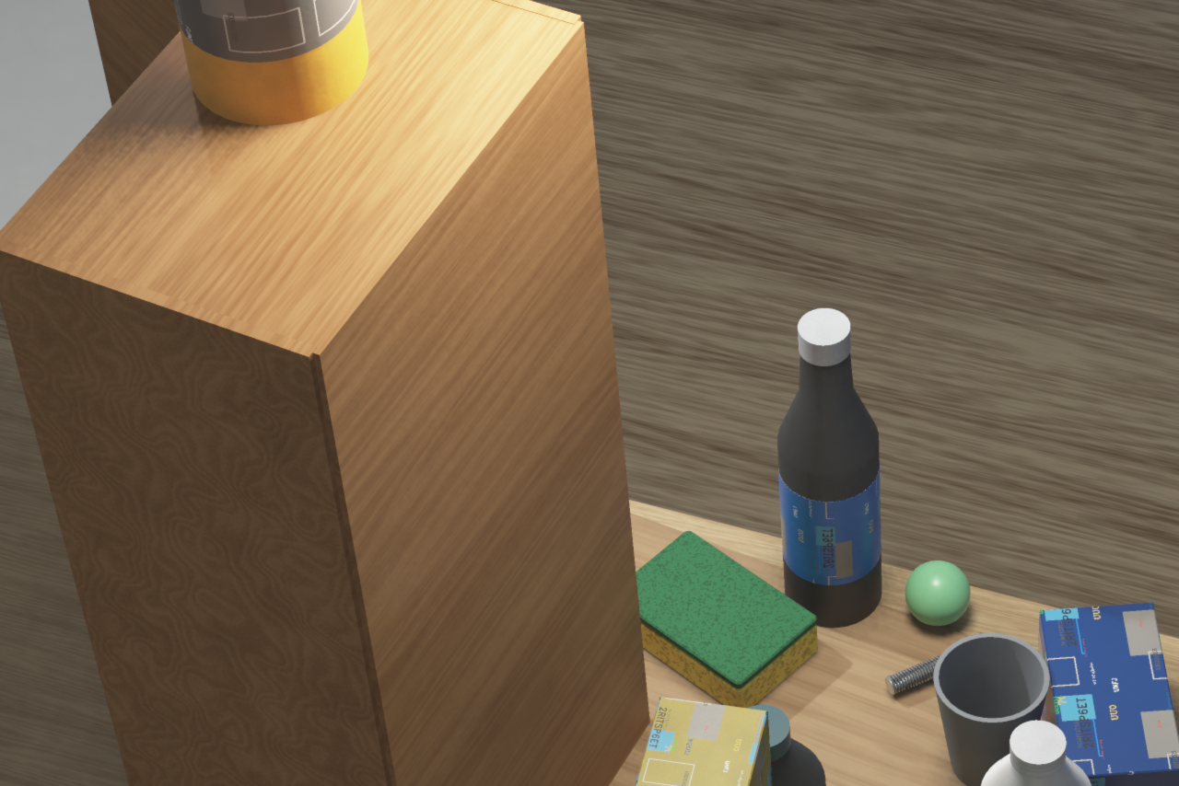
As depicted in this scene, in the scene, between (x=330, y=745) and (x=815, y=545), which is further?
(x=815, y=545)

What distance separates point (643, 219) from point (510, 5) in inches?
78.90

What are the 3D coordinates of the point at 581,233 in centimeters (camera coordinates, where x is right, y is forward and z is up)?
(-0.4, 184.2, 8.2)

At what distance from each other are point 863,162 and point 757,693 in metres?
1.724

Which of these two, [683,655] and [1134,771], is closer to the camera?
[1134,771]

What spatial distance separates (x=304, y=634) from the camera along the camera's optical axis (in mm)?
1781

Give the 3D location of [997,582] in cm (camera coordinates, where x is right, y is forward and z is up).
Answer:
(38.5, 339.8, -17.9)

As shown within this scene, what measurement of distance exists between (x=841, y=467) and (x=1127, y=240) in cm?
167.0

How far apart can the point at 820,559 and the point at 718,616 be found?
72 millimetres

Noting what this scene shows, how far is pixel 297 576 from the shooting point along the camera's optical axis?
5.732ft

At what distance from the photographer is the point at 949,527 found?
3.450 m

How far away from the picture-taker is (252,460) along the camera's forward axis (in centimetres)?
169.7

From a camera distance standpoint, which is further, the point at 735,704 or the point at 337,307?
the point at 735,704

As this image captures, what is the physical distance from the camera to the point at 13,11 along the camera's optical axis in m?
3.366

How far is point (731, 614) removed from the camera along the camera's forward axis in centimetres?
217.1

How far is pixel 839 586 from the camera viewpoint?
2.172 m

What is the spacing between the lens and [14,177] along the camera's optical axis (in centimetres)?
320.5

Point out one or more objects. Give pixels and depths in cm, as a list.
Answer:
- sponge [720,622]: 216.7 cm
- cup [986,699]: 211.6 cm
